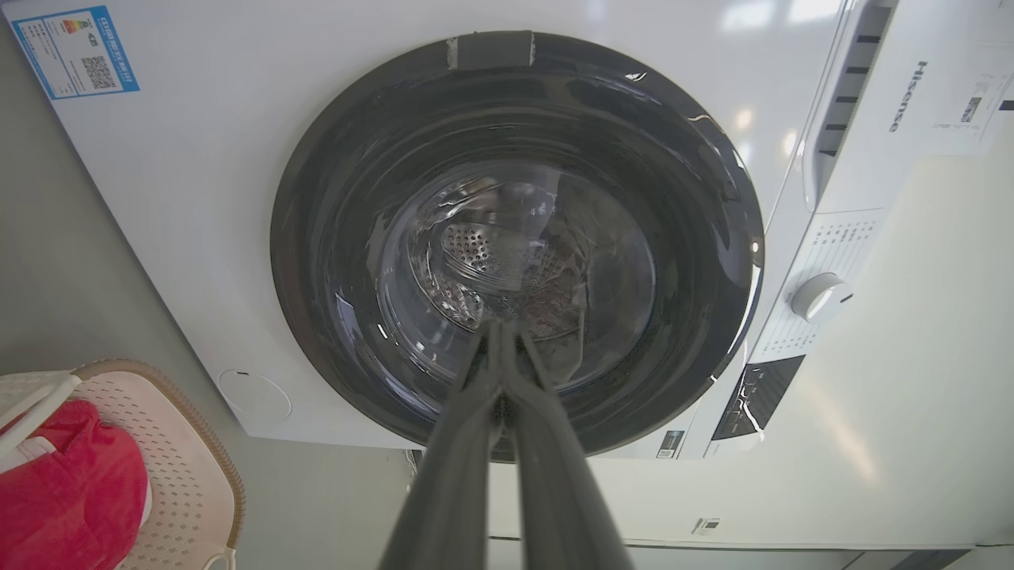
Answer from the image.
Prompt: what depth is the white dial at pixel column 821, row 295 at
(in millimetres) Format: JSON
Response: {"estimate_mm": 349}

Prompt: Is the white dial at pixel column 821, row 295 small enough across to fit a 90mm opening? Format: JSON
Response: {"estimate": true}

